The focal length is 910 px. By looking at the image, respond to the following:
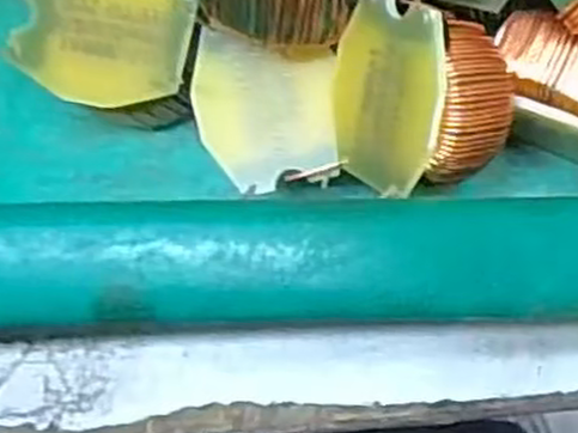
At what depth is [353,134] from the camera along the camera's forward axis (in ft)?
0.505

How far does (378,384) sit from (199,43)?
0.233 feet

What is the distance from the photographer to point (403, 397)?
177 mm

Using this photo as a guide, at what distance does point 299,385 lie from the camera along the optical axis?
0.592 feet

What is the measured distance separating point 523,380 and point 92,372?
84mm

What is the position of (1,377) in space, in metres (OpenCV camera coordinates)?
(-0.054, 0.031, 0.193)

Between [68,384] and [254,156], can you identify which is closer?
[254,156]

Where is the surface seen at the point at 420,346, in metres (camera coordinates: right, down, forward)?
(0.025, 0.025, 0.176)

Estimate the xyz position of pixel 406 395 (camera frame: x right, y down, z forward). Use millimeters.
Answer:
(23, 35, 177)

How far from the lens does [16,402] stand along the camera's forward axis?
0.191 m

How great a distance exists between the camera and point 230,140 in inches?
6.42

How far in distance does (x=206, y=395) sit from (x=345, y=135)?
0.199 ft

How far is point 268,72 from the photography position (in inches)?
6.40

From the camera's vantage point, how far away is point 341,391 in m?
0.179

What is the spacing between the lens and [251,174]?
162mm

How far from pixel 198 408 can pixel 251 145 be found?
0.179 ft

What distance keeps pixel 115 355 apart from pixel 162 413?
0.014 meters

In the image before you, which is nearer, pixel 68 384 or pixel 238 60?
pixel 238 60

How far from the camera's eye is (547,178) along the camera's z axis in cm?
16.9
